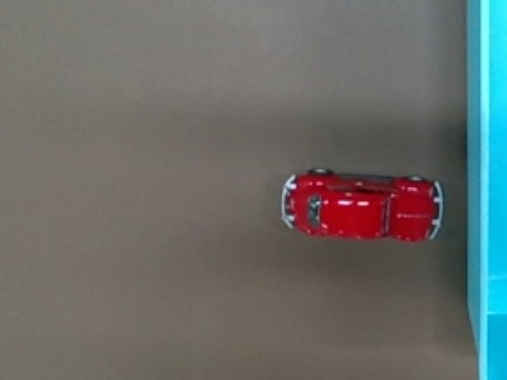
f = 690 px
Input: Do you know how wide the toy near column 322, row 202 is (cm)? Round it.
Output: 5 cm
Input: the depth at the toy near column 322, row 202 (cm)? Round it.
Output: 48 cm
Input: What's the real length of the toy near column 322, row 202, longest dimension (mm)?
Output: 113 mm
